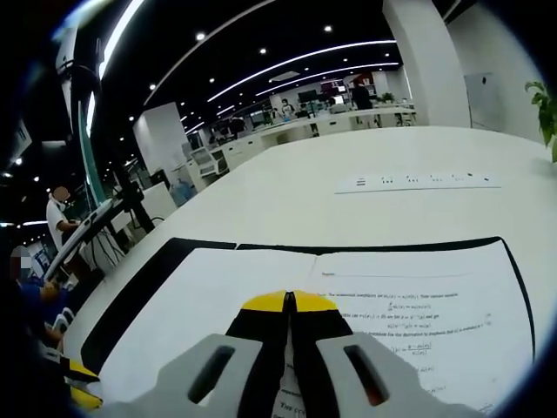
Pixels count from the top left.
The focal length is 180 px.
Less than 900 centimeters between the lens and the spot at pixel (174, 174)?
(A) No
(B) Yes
B
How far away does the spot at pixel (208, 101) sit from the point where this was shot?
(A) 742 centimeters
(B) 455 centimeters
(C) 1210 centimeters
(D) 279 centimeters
B
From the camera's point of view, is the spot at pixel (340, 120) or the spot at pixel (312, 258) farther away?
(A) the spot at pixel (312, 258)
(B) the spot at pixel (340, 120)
B
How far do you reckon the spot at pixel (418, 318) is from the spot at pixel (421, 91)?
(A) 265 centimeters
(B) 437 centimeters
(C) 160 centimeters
A
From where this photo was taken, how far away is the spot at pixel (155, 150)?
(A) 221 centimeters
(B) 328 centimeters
B
